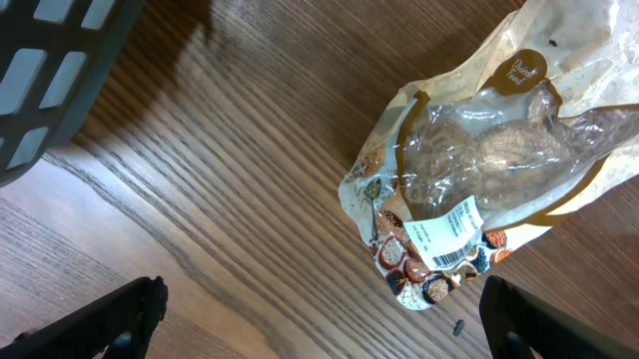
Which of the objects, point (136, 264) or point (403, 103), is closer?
point (403, 103)

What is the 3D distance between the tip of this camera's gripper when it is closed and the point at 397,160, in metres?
0.084

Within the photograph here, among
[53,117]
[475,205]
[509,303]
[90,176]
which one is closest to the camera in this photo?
[509,303]

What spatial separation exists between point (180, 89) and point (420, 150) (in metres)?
0.133

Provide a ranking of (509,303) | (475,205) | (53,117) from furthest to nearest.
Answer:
(475,205)
(53,117)
(509,303)

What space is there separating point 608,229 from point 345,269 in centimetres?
16.9

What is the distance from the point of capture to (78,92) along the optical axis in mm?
142

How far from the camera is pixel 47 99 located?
124mm

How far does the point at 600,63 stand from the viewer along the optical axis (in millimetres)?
138

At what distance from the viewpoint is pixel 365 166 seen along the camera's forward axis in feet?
0.518

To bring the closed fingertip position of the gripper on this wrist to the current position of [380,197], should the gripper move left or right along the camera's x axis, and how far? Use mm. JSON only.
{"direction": "right", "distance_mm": 32}

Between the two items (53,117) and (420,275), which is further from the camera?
(420,275)

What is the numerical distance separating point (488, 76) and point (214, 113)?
0.148m

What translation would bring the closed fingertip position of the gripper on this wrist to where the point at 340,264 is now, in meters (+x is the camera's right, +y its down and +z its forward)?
(0.014, 0.021, 0.114)

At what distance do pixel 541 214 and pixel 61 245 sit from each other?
302 mm

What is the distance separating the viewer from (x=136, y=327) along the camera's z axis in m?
0.085

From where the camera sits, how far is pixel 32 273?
0.689 feet

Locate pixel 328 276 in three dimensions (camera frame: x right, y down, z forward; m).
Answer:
(0.005, 0.063, 0.212)

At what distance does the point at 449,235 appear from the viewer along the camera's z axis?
0.174m

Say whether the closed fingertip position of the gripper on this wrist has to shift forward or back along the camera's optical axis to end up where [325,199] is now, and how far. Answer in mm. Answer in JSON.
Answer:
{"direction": "forward", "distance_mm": 102}

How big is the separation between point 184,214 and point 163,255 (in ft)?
0.108

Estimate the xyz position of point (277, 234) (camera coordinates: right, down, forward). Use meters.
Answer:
(-0.027, 0.034, 0.203)

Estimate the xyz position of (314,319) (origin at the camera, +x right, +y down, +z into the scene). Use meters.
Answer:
(-0.005, 0.096, 0.221)

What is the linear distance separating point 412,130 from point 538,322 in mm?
99

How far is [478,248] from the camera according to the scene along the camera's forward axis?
0.201 metres

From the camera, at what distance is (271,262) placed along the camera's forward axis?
8.22 inches
